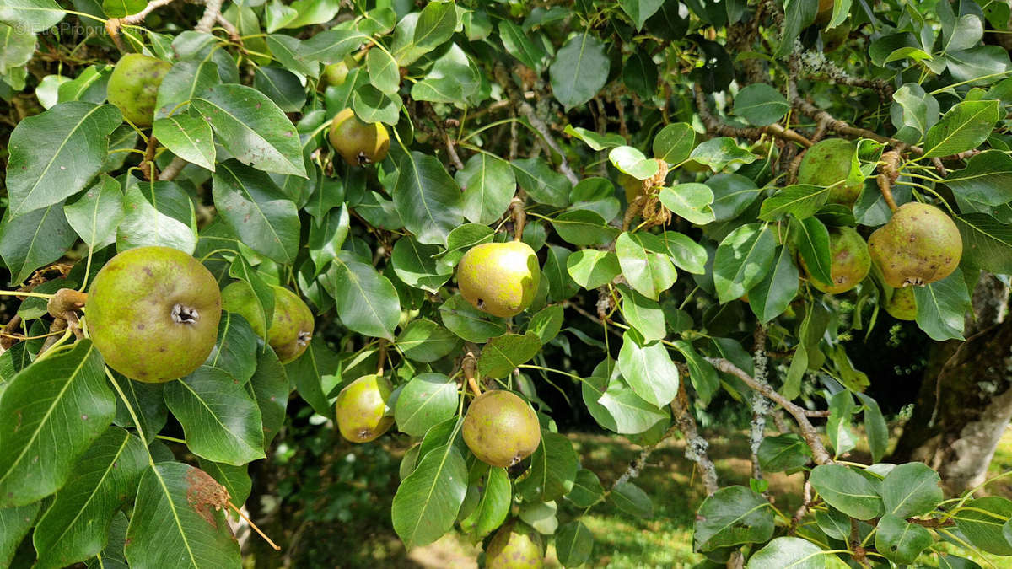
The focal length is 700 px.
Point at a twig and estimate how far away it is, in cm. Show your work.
Location: (783, 403)
Edge pixels: (707, 357), (831, 458)
Apparent size = sqrt((831 - 707)**2 + (458 - 357)**2) = 160 px
True size ~ 11.1 cm
Depth = focal length * true size / apparent size = 700 * 11.1 / 160 = 48.6 cm
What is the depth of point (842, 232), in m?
0.439
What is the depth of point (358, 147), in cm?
46.2
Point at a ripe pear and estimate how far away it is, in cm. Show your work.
Location: (153, 313)
Edge pixels: (126, 250), (180, 377)
Apparent size = sqrt((180 - 126)**2 + (377 - 250)**2) = 138 px
True size ~ 6.1 cm
Depth = focal length * true size / apparent size = 700 * 6.1 / 138 = 30.9 cm
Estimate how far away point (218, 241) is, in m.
0.443
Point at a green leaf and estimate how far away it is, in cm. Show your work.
Location: (56, 154)
Edge pixels: (7, 211), (110, 104)
Apparent size = sqrt((110 - 7)**2 + (211 - 104)**2) = 149 px
True size ~ 7.5 cm
Depth = focal length * true size / apparent size = 700 * 7.5 / 149 = 35.2 cm
